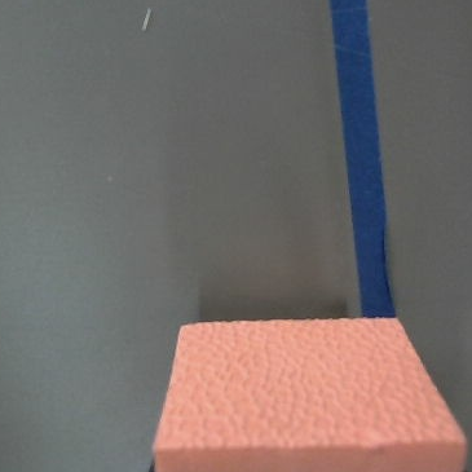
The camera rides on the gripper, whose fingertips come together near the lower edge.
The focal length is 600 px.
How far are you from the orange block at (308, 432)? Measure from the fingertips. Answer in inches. 2.0 in
